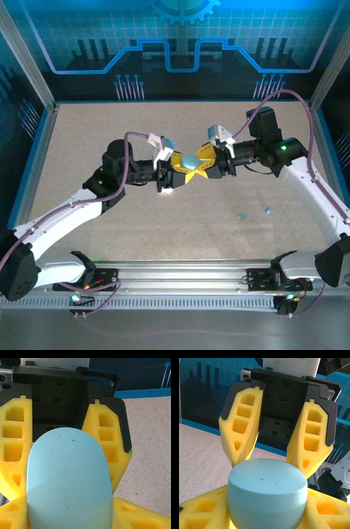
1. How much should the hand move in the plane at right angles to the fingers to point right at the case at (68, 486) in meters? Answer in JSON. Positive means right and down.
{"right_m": -0.001, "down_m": -0.015}
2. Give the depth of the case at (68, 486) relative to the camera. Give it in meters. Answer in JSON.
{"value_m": 0.085}
